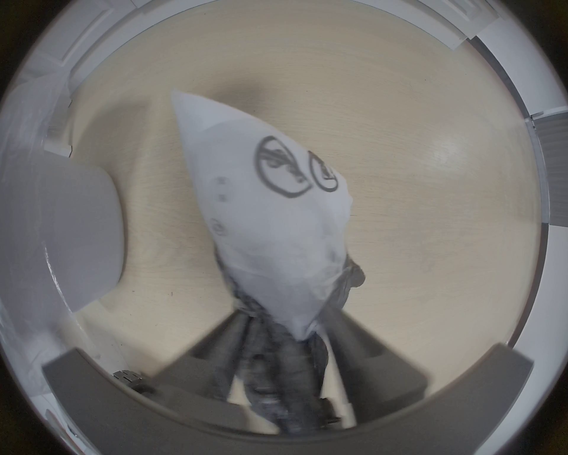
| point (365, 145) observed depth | 132 millimeters |
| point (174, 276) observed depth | 139 millimeters |
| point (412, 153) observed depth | 132 millimeters |
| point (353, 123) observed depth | 130 millimeters |
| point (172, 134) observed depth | 129 millimeters |
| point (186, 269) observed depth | 139 millimeters |
